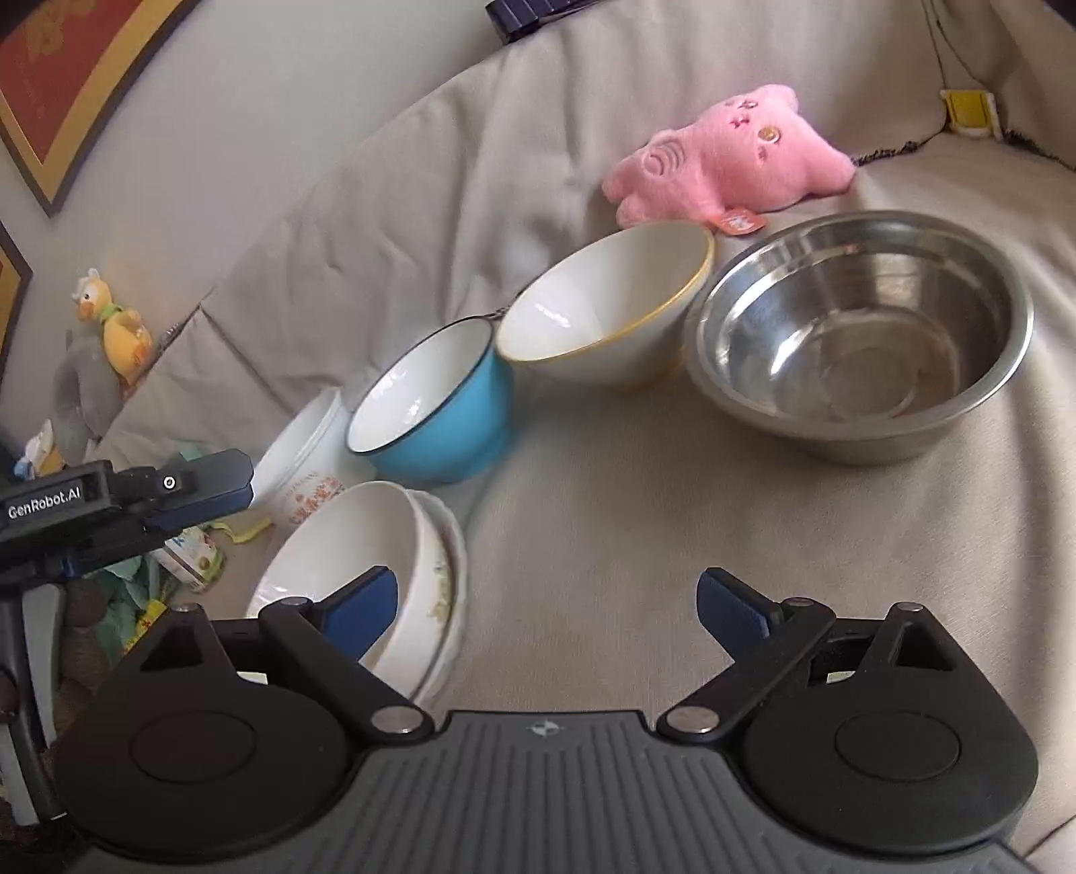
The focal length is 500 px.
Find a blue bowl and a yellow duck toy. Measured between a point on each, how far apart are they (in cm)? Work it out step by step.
Blue bowl: at (435, 420), depth ≈ 28.7 cm
Yellow duck toy: at (128, 341), depth ≈ 73.6 cm
Gap across the image ≈ 80.8 cm
Depth gap = 73.6 - 28.7 = 44.9 cm
Total distance = sqrt(gap across the image^2 + depth gap^2) = sqrt(80.8^2 + 44.9^2) = 92.4 cm
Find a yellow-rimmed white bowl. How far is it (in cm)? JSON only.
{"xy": [603, 316], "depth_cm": 35.1}
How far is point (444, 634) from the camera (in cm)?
22.5
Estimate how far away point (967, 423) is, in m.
0.180
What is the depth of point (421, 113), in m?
0.441
